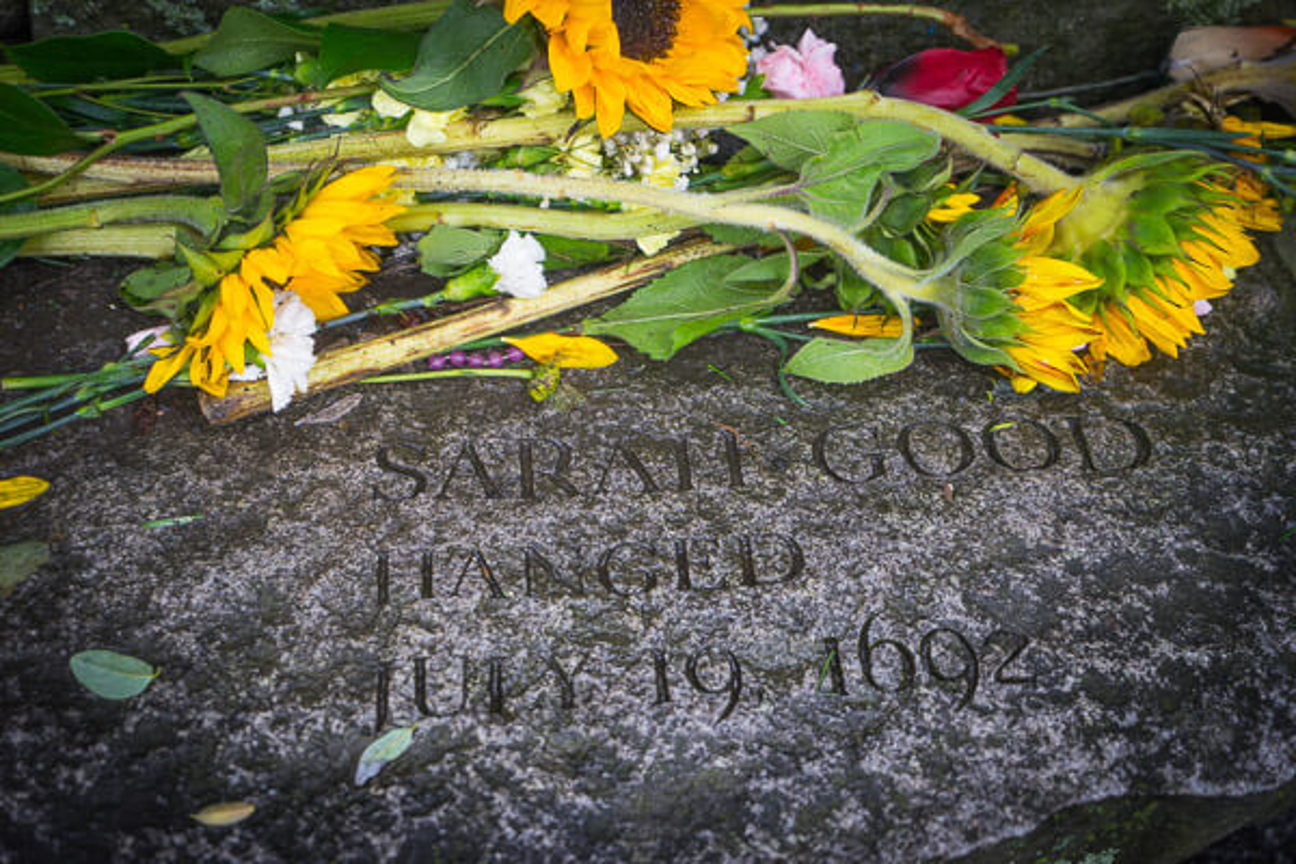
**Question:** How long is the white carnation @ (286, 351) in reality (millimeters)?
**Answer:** 65 millimeters

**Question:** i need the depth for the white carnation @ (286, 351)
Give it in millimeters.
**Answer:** 709 millimeters

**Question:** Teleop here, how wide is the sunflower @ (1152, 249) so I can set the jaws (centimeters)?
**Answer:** 13.2 centimeters

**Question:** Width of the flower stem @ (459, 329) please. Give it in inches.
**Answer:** 0.7 inches

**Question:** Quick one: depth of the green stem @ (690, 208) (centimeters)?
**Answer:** 70.9 centimeters

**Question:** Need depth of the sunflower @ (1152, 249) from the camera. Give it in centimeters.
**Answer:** 72.5 centimeters

